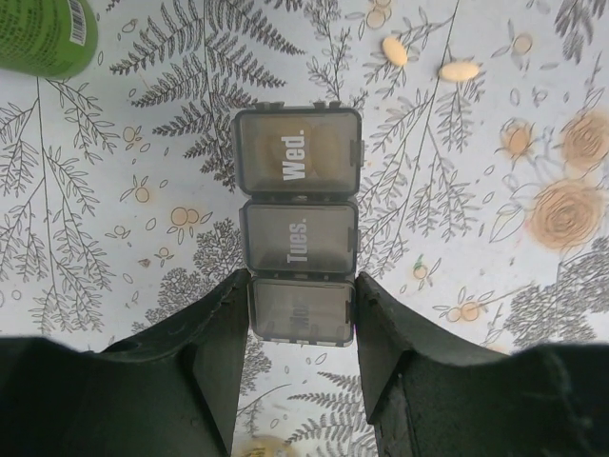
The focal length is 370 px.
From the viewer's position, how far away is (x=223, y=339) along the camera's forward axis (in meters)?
0.097

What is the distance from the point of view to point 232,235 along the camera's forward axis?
0.218 metres

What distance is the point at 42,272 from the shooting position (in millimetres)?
226

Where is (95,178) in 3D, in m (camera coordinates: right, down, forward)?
(-0.120, -0.031, 0.211)

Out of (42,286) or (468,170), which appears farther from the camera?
(42,286)

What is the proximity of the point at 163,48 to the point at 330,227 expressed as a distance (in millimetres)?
145

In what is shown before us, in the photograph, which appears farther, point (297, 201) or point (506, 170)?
point (506, 170)

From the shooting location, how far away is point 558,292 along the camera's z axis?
225 millimetres

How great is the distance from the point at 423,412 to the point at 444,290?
0.176 meters

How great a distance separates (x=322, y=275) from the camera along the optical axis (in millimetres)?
127

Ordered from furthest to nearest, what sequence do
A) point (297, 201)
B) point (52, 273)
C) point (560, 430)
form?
point (52, 273)
point (297, 201)
point (560, 430)

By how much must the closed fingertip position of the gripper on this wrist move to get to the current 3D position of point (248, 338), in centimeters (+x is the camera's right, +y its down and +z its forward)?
(-3.4, 4.8, 8.7)

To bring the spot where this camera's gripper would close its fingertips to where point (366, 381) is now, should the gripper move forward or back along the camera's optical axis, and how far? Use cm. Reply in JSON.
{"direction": "back", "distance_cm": 3.4}

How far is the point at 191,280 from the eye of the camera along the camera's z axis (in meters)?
0.226

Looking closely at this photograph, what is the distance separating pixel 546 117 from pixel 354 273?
0.155m

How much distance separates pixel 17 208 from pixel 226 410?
0.195m

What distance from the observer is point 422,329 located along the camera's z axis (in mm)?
87

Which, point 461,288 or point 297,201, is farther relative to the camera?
point 461,288

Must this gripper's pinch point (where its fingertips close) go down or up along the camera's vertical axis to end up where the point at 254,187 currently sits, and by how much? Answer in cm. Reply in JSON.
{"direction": "up", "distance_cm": 3.4}

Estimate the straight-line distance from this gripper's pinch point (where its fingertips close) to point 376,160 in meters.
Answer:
0.092

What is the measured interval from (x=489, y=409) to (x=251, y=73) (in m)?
0.190

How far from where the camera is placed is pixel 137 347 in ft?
0.232

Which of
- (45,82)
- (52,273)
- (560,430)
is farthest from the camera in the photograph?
(52,273)

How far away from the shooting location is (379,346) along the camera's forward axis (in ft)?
0.318

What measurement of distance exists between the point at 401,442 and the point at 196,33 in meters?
0.201

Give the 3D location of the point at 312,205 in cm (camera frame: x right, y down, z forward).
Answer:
(0.2, -0.8, 11.8)

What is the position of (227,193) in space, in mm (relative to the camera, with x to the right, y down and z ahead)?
(-45, -22, 212)
